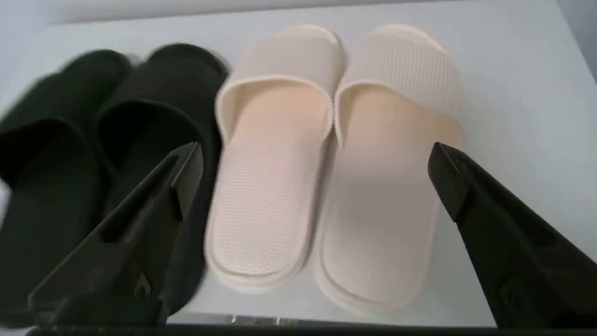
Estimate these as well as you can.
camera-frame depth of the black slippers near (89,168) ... 288mm.
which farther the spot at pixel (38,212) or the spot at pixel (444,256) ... The spot at pixel (38,212).
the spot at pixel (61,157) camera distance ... 297mm.
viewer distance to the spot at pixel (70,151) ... 296mm.
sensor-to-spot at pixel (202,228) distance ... 272mm.
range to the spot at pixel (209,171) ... 274mm.
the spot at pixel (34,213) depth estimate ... 285mm.
